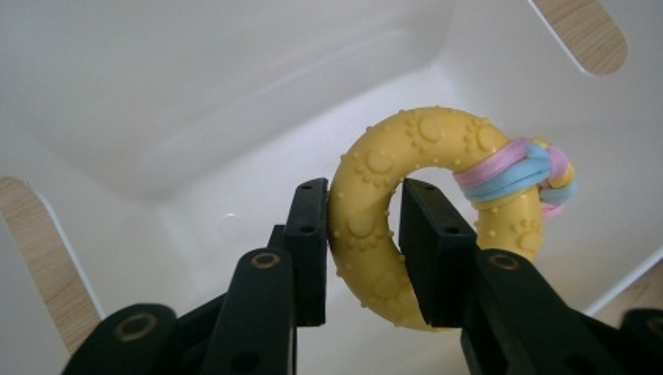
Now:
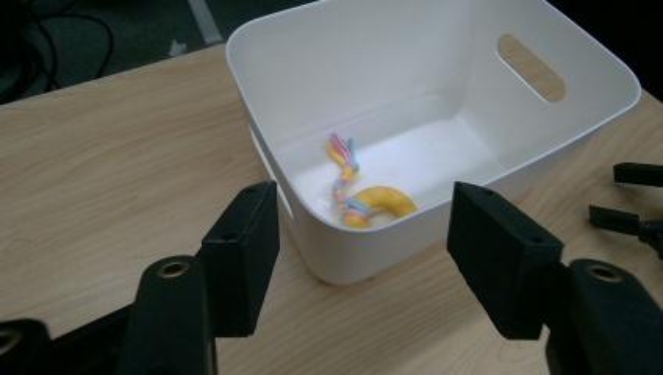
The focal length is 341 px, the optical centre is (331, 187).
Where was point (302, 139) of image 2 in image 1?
[188, 128]
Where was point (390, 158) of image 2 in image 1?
[330, 146]
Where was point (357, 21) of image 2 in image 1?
out of view
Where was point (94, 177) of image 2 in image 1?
out of view
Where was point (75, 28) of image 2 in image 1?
out of view
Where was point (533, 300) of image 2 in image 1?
on the gripper
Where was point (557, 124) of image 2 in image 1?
[594, 110]
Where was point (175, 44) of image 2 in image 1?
out of view
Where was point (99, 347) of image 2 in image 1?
on the gripper
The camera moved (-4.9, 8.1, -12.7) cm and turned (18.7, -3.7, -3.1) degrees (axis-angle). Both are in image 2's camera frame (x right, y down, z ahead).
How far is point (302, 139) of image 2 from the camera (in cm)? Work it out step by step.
Match in image 1: (188, 128)
Lens distortion: small
Without the rotation = (188, 128) rotated by (-18.7, 3.7, 3.1) degrees = (214, 233)
Parallax in y = 233 - 139 = 94 px
Pixels from centre = 233 - 187 = 46 px
Depth = (focal length * move down - pixels from centre * move ahead) / parallax = (341 * 8.1 - 46 * (-12.7)) / 94 = (2762.1 - (-584.2)) / 94 = 3346.3 / 94 = 35.6 cm
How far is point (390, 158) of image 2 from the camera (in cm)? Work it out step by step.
Match in image 1: (330, 146)
Lens distortion: small
Without the rotation = (330, 146) rotated by (-18.7, 3.7, 3.1) degrees = (352, 259)
Parallax in y = 259 - 158 = 101 px
Pixels from centre = 259 - 187 = 72 px
Depth = (focal length * move down - pixels from centre * move ahead) / parallax = (341 * 8.1 - 72 * (-12.7)) / 101 = (2762.1 - (-914.4)) / 101 = 3676.5 / 101 = 36.4 cm
